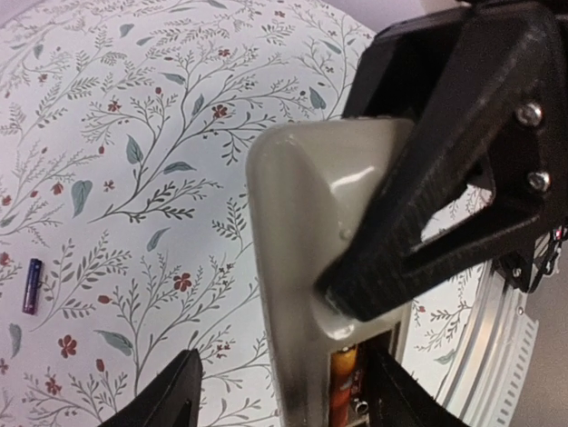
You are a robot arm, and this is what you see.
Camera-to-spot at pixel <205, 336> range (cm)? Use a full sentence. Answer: By my estimate, the spot at pixel <205, 336> is 20.7 centimeters from the camera.
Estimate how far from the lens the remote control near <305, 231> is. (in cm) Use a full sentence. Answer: The camera sees the remote control near <305, 231> at a depth of 6.3 centimeters.
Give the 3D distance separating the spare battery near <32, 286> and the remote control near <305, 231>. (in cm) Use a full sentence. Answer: As the crow flies, the spare battery near <32, 286> to the remote control near <305, 231> is 23.0 centimeters.
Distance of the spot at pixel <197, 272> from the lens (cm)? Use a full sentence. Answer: The camera is separated from the spot at pixel <197, 272> by 22.3 centimeters.
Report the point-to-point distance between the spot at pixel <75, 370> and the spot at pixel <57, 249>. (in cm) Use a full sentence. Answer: The distance from the spot at pixel <75, 370> to the spot at pixel <57, 249> is 9.4 centimeters.
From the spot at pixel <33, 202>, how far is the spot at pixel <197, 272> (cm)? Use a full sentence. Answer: The actual distance between the spot at pixel <33, 202> and the spot at pixel <197, 272> is close to 15.9 centimeters.
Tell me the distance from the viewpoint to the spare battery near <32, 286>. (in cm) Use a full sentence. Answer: The distance from the camera to the spare battery near <32, 286> is 17.6 centimeters.
